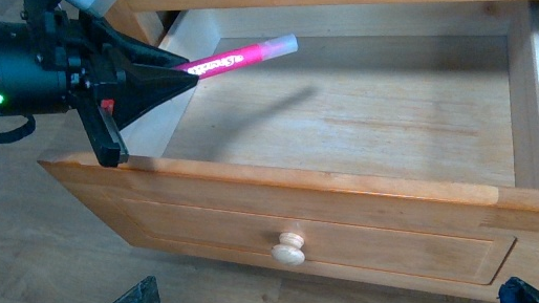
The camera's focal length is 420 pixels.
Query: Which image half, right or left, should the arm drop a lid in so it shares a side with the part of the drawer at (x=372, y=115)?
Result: Right
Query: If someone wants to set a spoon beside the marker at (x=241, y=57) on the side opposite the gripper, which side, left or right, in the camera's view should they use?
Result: Left
